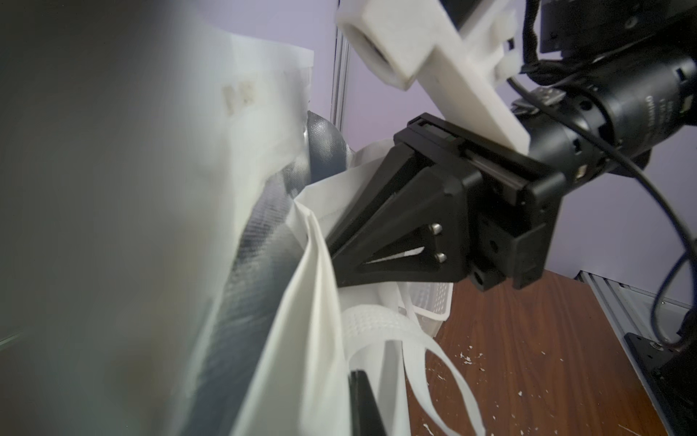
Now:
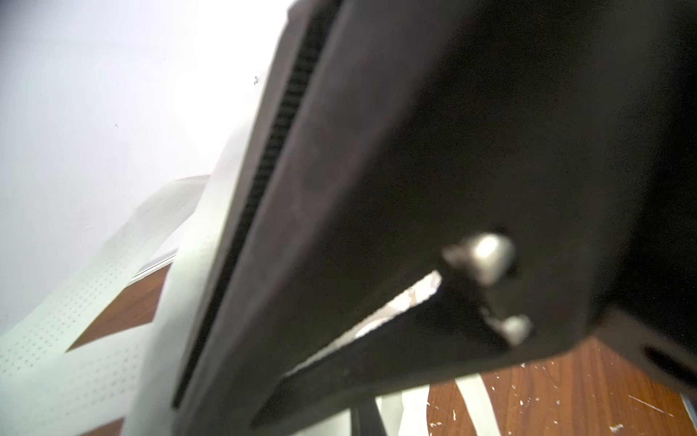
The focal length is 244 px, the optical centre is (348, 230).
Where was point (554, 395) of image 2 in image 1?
[551, 423]
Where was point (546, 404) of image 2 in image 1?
[542, 431]
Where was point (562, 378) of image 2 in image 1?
[555, 404]
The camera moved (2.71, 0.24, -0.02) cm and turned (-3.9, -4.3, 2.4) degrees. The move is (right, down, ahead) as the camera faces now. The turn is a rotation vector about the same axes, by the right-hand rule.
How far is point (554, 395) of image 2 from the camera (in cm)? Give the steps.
Same point in image 1: (551, 423)
Lens distortion: small, but non-square pixels can throw off triangulation
Depth by eye ≈ 27.1 cm
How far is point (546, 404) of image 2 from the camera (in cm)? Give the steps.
Same point in image 1: (542, 431)
Lens distortion: small, but non-square pixels can throw off triangulation
Depth by eye ≈ 26.3 cm
